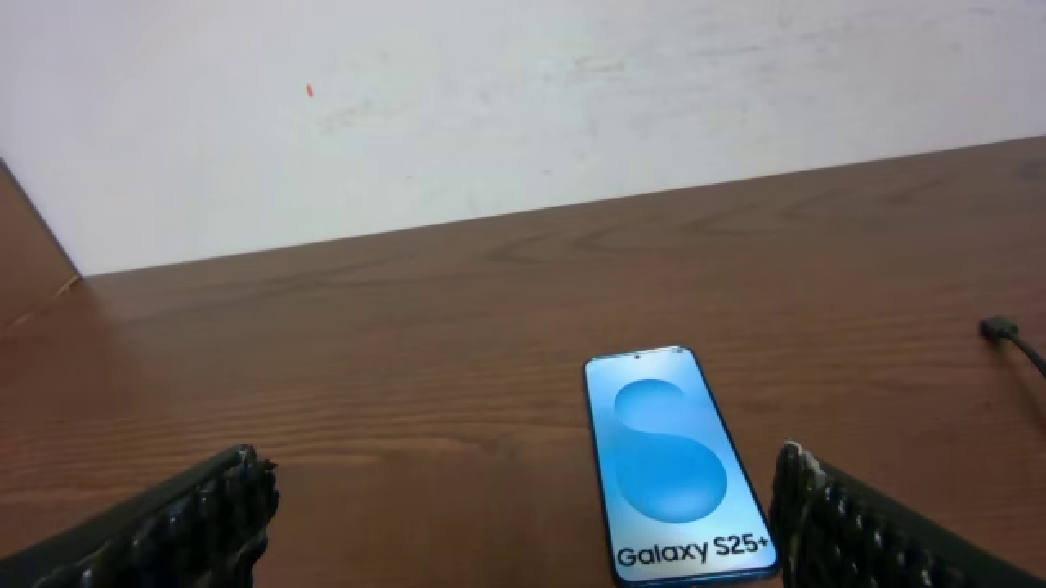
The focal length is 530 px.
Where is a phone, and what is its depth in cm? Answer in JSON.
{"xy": [688, 531], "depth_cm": 24.6}
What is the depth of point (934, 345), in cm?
33.6
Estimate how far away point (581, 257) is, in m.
0.502
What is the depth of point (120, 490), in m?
0.332
